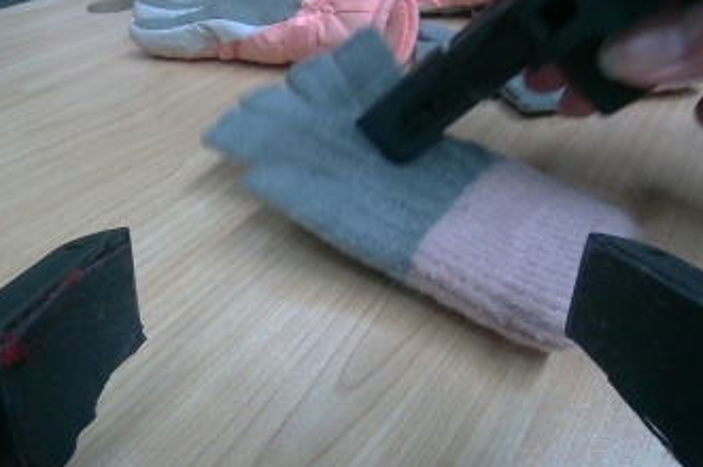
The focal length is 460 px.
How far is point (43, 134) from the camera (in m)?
0.250
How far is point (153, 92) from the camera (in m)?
0.284
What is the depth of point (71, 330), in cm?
7.3
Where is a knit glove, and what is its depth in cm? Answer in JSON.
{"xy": [277, 20], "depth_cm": 28.2}
